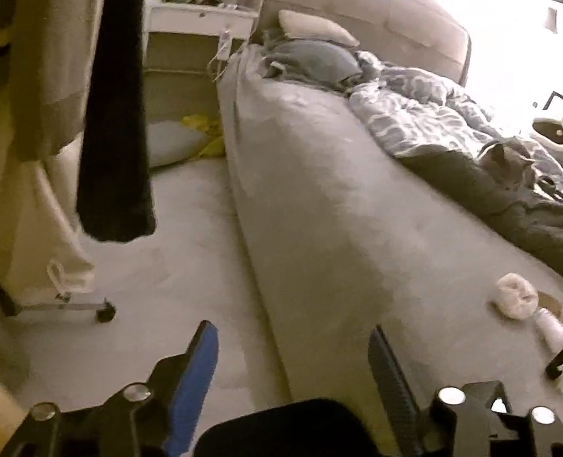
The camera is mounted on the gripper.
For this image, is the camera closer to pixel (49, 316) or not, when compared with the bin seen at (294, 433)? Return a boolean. False
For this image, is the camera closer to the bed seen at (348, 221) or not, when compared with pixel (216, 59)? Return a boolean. True
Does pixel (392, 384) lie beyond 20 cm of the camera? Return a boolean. False
